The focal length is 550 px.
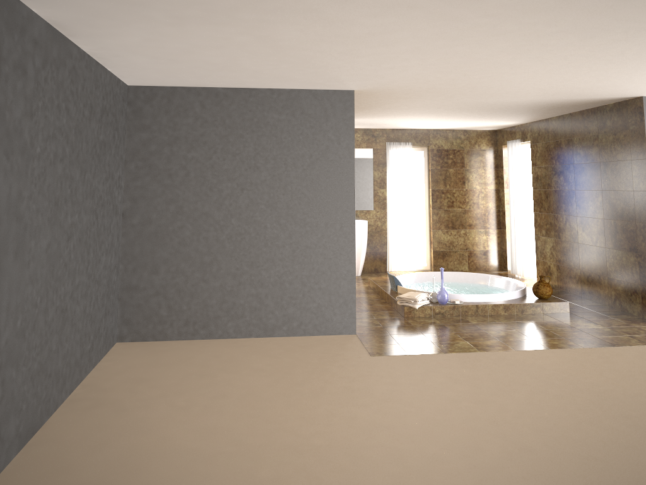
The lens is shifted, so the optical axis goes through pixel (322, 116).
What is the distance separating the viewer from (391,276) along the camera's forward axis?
23.4 ft

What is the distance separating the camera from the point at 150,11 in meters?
3.20

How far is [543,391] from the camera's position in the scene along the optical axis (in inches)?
156

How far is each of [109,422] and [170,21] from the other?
256cm

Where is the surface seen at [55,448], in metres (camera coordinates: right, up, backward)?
(-1.53, -1.89, -3.12)

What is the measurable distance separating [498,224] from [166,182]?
6.50 m

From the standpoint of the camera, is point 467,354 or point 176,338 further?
point 176,338

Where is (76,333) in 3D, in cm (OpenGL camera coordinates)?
(-183, -160, -404)

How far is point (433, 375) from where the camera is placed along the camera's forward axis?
14.2 feet

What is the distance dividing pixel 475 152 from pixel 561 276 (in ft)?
8.91

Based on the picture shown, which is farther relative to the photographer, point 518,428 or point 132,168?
point 132,168

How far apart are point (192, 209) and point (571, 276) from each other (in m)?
5.36

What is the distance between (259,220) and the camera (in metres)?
5.53

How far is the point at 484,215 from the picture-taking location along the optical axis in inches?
384

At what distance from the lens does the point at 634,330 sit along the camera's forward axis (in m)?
5.64

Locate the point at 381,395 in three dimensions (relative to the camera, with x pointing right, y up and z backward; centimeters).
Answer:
(42, -199, -391)

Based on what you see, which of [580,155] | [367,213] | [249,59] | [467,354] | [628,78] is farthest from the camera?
[367,213]

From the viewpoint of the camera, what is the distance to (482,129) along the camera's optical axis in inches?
387

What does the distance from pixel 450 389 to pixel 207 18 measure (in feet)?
10.3

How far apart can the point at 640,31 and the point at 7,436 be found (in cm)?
448

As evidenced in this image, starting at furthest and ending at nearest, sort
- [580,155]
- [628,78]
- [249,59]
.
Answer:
[580,155] > [628,78] > [249,59]

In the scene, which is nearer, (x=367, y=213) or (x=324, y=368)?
(x=324, y=368)

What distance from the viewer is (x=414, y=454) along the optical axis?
3.05 metres
